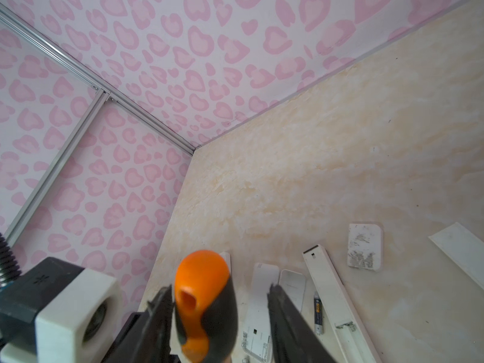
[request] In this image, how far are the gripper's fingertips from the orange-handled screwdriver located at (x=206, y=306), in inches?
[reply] Approx. 0.9 inches.
